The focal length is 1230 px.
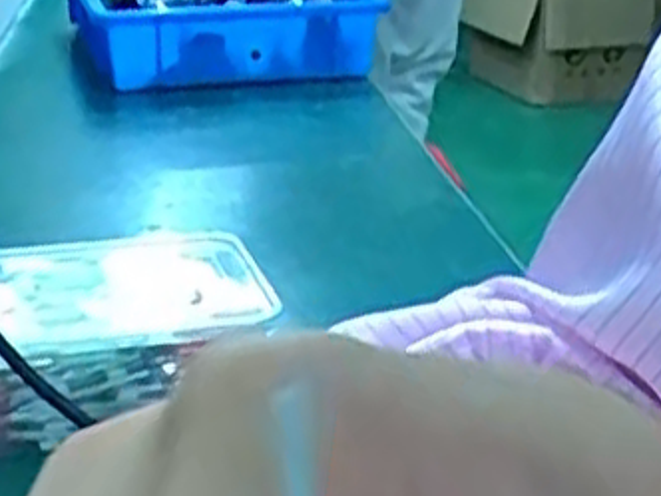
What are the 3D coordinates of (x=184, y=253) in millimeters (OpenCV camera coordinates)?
(-73, 3, 607)

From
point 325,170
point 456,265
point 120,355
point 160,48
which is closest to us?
point 120,355

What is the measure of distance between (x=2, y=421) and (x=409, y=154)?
1.701ft

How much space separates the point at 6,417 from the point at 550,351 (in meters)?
0.27

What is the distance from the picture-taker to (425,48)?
1.66m

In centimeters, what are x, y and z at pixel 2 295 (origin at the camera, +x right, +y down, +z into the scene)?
(-14.3, 2.1, 52.8)

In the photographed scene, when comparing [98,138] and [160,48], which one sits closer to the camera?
[98,138]

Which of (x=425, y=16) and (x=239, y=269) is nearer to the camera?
(x=239, y=269)

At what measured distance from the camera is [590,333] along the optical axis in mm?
299

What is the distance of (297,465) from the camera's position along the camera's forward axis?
101mm

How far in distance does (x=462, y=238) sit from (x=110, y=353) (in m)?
0.35

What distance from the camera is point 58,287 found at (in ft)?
1.80

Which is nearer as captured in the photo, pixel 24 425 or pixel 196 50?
pixel 24 425

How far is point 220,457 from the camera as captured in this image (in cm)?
10.8

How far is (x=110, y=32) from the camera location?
112.9 cm

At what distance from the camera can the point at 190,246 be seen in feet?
1.98

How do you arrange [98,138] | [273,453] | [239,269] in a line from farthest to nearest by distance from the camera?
1. [98,138]
2. [239,269]
3. [273,453]

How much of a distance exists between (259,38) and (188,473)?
3.642ft

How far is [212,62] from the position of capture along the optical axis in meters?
1.17

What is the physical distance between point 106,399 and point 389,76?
3.767ft

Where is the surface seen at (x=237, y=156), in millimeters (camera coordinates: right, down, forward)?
(-73, -73, 971)

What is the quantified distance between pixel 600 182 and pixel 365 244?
0.47m

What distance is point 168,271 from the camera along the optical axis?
60.3 centimetres
